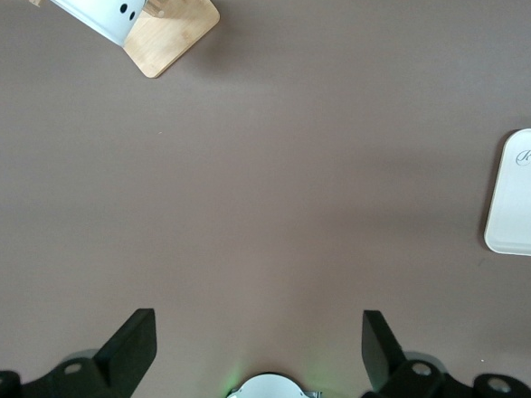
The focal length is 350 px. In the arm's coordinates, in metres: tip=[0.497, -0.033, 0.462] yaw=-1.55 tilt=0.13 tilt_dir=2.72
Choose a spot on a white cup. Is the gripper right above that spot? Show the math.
White cup: at (109, 3)
Going straight down, the gripper lands at: (290, 177)
Gap right in the image ≈ -0.153 m
Gap up in the image ≈ 0.203 m
Image right, in the arm's axes = (cos(yaw), sin(yaw)) = (cos(-1.55), sin(-1.55)) = (0.021, -1.000)
Image up, in the arm's axes = (-sin(yaw), cos(yaw)) = (1.000, 0.021)
Move = gap right × image right + gap up × image up = -0.153 × (0.021, -1.000) + 0.203 × (1.000, 0.021) = (0.200, 0.157) m
New position = tip + move = (0.497, -0.033) + (0.200, 0.157) = (0.697, 0.124) m
Distance to move = √(0.200² + 0.157²) = 0.254 m
Lined up (within 0.02 m)? 0.254 ≥ 0.02, so no
